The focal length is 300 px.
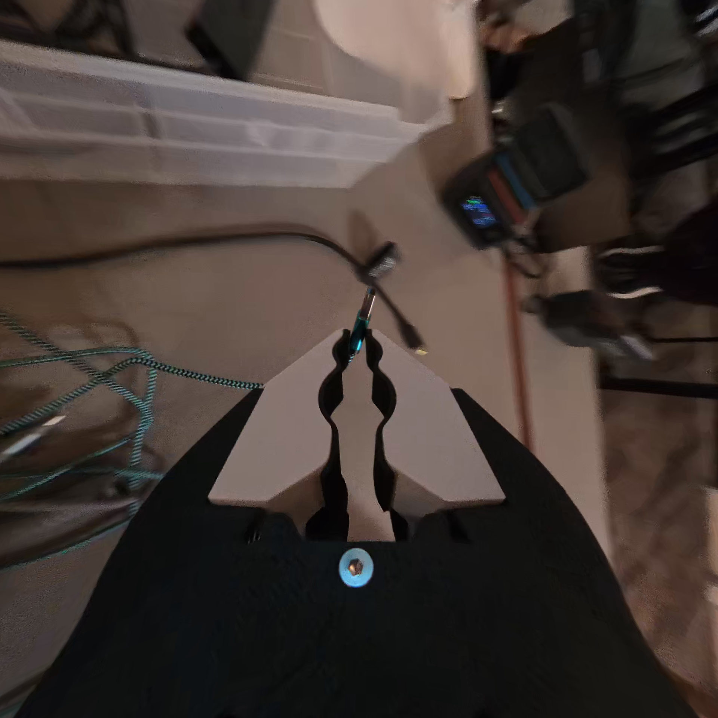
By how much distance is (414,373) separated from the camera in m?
0.102

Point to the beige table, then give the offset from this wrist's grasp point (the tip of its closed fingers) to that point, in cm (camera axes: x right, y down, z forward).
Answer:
(233, 303), offset (-8.7, -2.5, 5.6)

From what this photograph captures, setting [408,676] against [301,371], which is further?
[301,371]

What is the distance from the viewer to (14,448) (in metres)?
0.160

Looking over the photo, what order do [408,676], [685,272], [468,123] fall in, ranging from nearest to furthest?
[408,676] → [468,123] → [685,272]

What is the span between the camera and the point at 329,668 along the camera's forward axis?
4.0cm

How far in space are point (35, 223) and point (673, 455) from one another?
3.587 meters

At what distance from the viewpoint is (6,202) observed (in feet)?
0.517

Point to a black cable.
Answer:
(338,248)

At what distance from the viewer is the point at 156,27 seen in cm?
18.6

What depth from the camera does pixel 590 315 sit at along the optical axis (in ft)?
1.098

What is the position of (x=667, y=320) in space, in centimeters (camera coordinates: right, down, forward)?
(233.4, -29.0, 227.7)

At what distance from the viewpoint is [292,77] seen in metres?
0.225

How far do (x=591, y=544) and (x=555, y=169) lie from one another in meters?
0.316

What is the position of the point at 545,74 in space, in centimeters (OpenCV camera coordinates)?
(22.4, -34.3, 36.3)

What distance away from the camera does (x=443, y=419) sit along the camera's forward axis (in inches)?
3.34

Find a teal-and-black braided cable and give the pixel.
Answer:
[163, 369]

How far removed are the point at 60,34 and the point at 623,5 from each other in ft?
8.558

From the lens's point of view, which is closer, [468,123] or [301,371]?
[301,371]

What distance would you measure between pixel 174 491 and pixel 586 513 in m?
0.559

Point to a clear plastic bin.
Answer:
(175,128)
